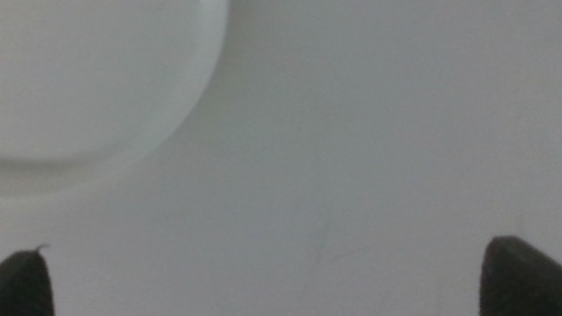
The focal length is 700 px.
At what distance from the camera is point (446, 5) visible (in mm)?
340

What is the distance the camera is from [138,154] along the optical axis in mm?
318

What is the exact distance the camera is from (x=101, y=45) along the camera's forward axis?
1.043 ft

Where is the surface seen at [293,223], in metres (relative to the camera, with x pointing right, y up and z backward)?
(0.006, -0.030, -0.328)

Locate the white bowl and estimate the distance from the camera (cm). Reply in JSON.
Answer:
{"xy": [3, 6], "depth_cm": 31.3}

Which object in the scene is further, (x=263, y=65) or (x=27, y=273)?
(x=263, y=65)

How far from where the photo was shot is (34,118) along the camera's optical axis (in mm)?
314

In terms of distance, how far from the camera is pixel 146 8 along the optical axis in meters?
0.321

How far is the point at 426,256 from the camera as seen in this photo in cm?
33.4

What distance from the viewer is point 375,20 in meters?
0.336

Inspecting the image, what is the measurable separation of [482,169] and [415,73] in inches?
2.18

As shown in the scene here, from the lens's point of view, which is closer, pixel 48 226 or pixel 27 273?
pixel 27 273

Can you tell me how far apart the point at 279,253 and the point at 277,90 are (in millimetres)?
76

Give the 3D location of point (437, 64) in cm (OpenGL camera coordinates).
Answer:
(7.5, 4.5, -33.9)

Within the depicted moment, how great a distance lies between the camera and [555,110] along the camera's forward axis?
1.127 ft

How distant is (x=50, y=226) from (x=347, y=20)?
168 mm

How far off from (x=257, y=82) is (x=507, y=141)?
4.82 inches
